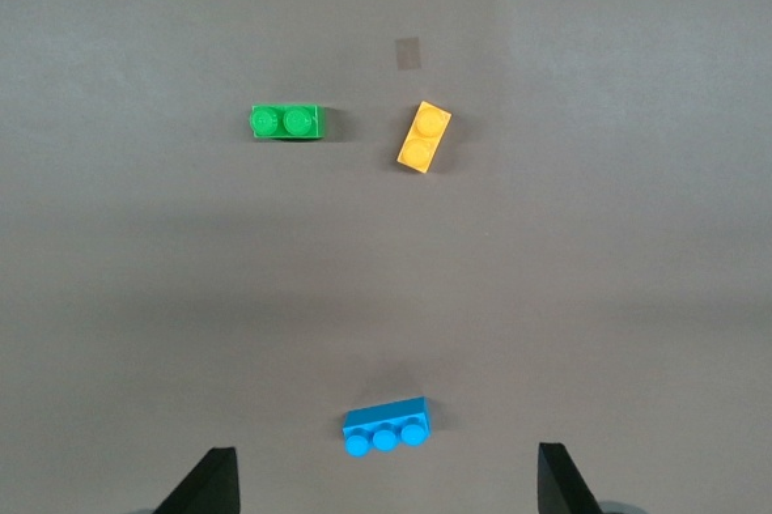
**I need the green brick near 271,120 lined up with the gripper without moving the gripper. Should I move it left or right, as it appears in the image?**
Right

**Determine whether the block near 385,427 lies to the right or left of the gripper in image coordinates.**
Left

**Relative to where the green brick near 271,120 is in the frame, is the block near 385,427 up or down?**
Down

